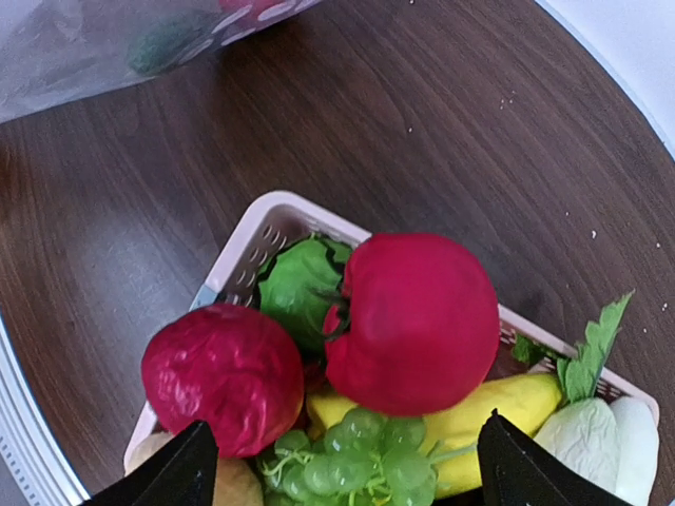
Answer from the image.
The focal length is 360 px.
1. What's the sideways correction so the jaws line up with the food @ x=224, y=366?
Best guess: 1.8 inches left.
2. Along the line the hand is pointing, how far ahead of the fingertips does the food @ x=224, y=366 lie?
The food @ x=224, y=366: 1.4 inches.
